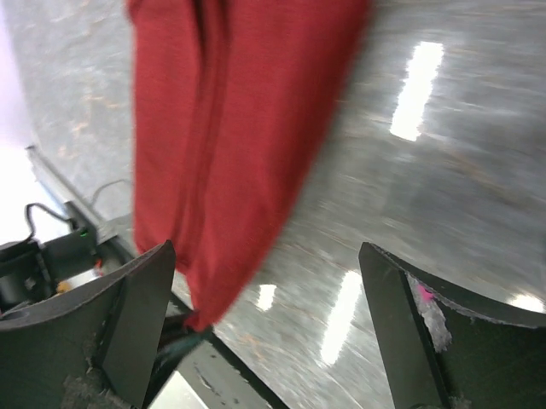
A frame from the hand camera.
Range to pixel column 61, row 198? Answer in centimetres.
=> Its depth is about 59.4 cm.
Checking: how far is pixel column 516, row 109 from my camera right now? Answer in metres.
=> Roughly 0.115 m.
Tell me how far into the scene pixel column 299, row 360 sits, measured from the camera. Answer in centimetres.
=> Maybe 24.9 cm.
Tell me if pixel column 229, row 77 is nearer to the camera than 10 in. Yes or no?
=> yes
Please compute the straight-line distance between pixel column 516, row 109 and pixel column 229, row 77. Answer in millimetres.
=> Roughly 143 mm in a straight line.
